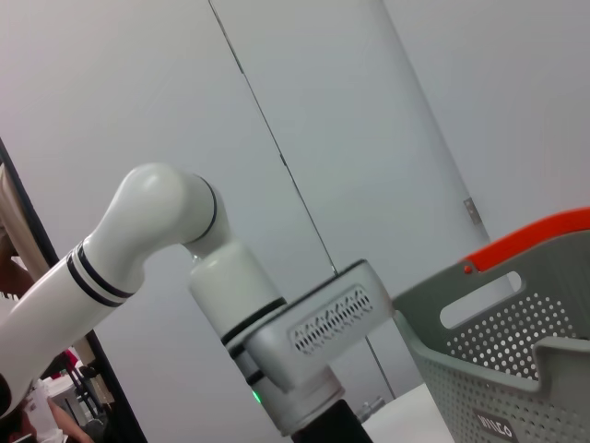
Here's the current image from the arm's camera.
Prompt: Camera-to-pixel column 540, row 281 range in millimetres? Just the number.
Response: 642

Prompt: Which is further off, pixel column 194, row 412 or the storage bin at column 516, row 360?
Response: pixel column 194, row 412

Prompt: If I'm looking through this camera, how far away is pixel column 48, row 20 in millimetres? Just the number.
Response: 952

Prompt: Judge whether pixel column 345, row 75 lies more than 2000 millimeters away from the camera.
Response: nope

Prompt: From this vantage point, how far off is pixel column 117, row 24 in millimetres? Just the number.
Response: 952

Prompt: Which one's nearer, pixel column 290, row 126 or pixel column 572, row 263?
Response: pixel column 572, row 263

